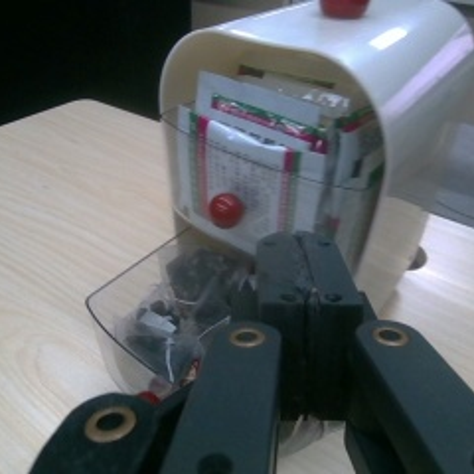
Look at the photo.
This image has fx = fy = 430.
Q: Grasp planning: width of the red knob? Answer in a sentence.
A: The width across the red knob works out to 0.017 meters.
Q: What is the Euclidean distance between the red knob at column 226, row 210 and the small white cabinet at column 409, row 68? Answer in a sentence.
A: The distance of the red knob from the small white cabinet is about 0.103 meters.
